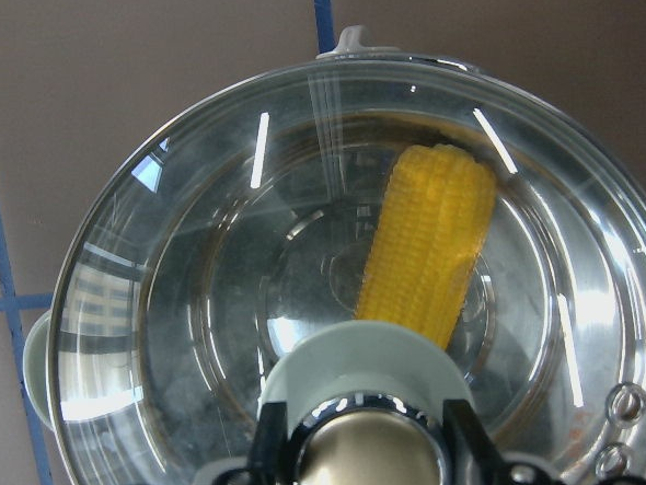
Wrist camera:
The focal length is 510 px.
(1) Note to self: check how much farther the point at x=539, y=19 is from the camera than the lid at pixel x=172, y=305. (in inches)
Solution: 2.1
(2) Tell me the distance from the camera to the point at x=563, y=194. (in inches)
Solution: 7.7
(3) camera to the point at x=166, y=334 distance pls
(in inches)
Solution: 9.4
(4) Report the depth value at the point at x=608, y=450. (in inches)
Solution: 7.9
(5) What depth does the camera see the point at x=638, y=356 at? (in inches)
Solution: 7.6
